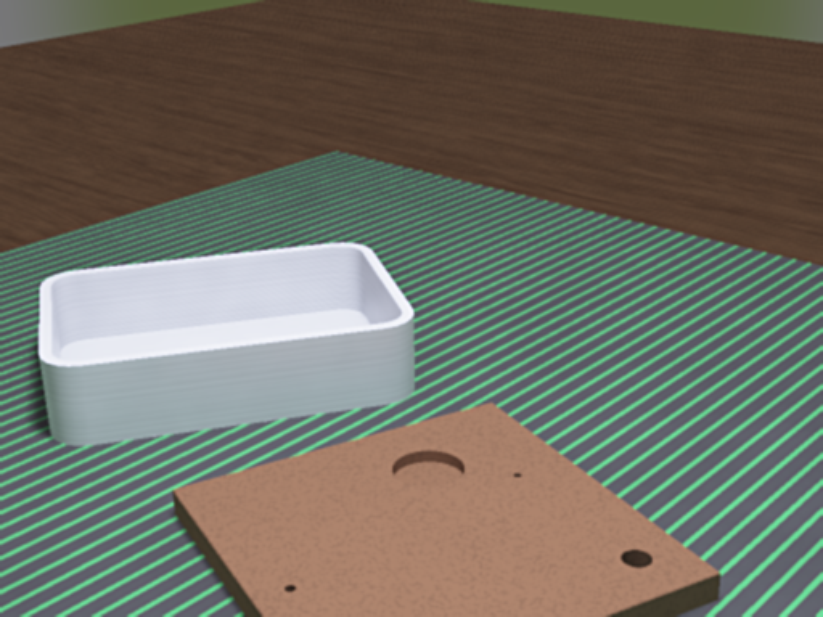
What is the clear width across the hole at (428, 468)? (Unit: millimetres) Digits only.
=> 37
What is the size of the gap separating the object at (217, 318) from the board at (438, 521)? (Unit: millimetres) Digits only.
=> 52
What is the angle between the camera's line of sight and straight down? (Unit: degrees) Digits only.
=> 67
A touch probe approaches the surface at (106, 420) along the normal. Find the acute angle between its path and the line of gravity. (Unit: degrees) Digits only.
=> 90
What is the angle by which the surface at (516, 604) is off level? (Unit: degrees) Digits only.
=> 0
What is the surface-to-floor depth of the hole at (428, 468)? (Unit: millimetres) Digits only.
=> 7
